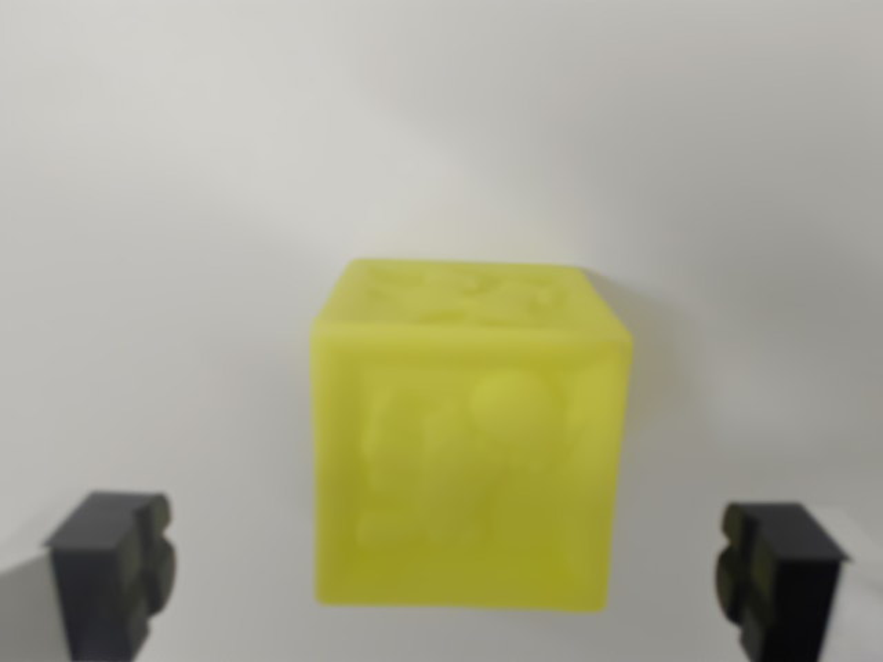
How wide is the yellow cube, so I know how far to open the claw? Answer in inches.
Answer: 2.1 inches
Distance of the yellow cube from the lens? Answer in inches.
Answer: 4.7 inches
